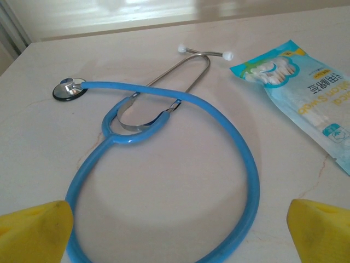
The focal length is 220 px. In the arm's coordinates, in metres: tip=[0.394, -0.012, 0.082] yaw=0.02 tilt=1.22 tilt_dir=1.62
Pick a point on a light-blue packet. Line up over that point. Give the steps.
Light-blue packet: at (306, 93)
Spot straight below the gripper: (187, 254)
Gap right in the picture ≈ 0.129 m
Gap up in the picture ≈ 0.140 m
Picture right, in the arm's axes = (cos(yaw), sin(yaw)) = (cos(0.02), sin(0.02)) = (1.000, 0.020)
Picture up, in the arm's axes = (-sin(yaw), cos(yaw)) = (-0.020, 1.000)
Move = gap right × picture right + gap up × picture up = 0.129 × (1.000, 0.020) + 0.140 × (-0.020, 1.000) = (0.126, 0.143) m
New position = tip + move = (0.394, -0.012) + (0.126, 0.143) = (0.520, 0.131) m
Length of the move = √(0.126² + 0.143²) = 0.191 m
Lined up already (within 0.02 m)? 0.191 ≥ 0.02, so no
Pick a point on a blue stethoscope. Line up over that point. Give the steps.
Blue stethoscope: at (164, 109)
Spot straight below the gripper: (187, 254)
Gap right in the picture ≈ -0.019 m
Gap up in the picture ≈ 0.140 m
Picture right, in the arm's axes = (cos(yaw), sin(yaw)) = (cos(0.02), sin(0.02)) = (1.000, 0.020)
Picture up, in the arm's axes = (-sin(yaw), cos(yaw)) = (-0.020, 1.000)
Move = gap right × picture right + gap up × picture up = -0.019 × (1.000, 0.020) + 0.140 × (-0.020, 1.000) = (-0.022, 0.140) m
New position = tip + move = (0.394, -0.012) + (-0.022, 0.140) = (0.372, 0.128) m
Length of the move = √((-0.022)² + 0.140²) = 0.142 m
Lined up already (within 0.02 m)? 0.142 ≥ 0.02, so no
